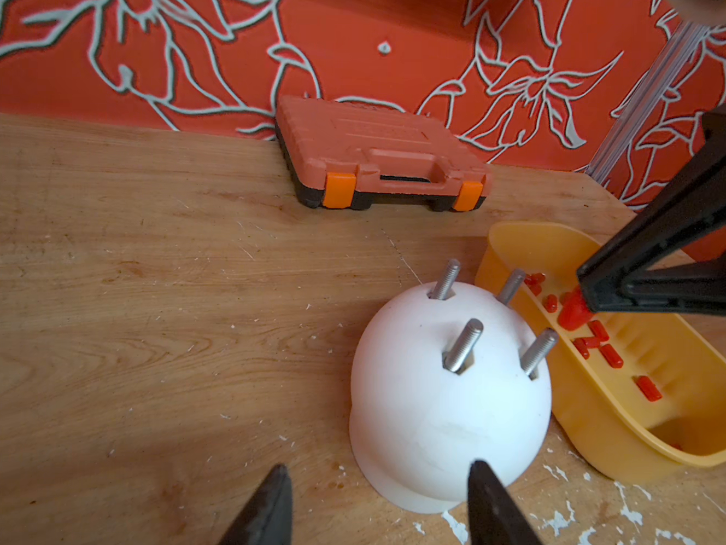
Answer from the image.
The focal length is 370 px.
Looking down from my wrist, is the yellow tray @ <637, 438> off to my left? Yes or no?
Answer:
No
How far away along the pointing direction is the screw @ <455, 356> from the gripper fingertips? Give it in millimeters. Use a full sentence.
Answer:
The gripper's remaining advance to be level with the screw @ <455, 356> is 72 mm.
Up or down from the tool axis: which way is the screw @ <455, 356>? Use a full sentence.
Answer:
To aim directly at the screw @ <455, 356>, the end effector must shift, in its own frame, down.
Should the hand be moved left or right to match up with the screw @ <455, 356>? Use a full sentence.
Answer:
With the gripper as reference, the screw @ <455, 356> sits to the right.
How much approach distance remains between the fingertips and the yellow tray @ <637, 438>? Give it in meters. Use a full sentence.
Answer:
Looking down the gripper's axis, the fingertips are behind the yellow tray @ <637, 438> by 0.107 m.
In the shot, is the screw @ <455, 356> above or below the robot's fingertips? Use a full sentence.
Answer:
The screw @ <455, 356> appears above the robot's fingertips in the shot.
